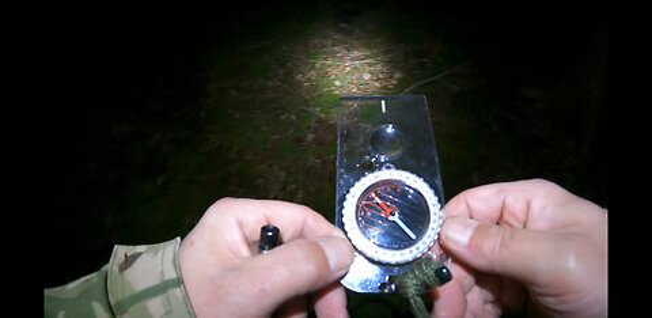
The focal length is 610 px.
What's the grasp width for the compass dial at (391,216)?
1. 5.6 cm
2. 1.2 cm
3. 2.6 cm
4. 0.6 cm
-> 1. 5.6 cm
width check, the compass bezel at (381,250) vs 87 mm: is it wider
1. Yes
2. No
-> 2. No
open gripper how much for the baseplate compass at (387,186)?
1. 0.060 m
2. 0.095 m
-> 1. 0.060 m
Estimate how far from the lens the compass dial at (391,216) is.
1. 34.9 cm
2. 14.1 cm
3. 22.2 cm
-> 1. 34.9 cm
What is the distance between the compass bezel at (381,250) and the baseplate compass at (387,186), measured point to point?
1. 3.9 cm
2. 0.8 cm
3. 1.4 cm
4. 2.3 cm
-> 1. 3.9 cm
